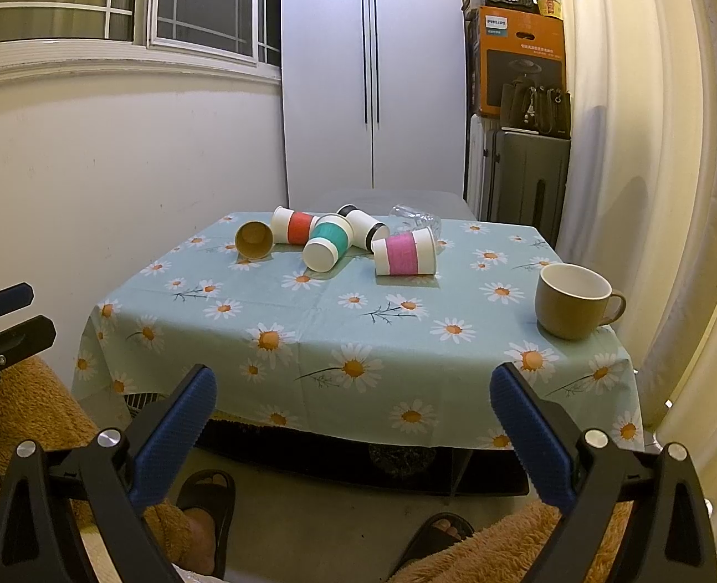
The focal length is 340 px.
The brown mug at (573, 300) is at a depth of 12.8 inches.
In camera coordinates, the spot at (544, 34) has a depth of 39.6 inches.
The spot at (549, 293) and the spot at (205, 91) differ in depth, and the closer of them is the spot at (549, 293).
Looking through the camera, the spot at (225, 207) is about 53.0 inches away.
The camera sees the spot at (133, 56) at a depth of 25.0 inches.
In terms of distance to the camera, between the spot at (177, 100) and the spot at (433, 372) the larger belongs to the spot at (177, 100).
